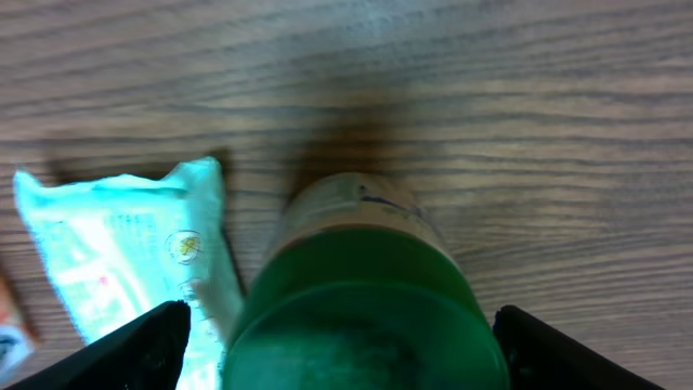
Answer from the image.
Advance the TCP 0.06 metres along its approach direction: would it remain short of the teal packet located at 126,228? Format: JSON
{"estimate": false}
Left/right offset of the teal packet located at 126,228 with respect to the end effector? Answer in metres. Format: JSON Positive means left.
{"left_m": 0.079}
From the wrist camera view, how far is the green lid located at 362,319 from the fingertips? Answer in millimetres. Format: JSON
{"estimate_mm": 29}
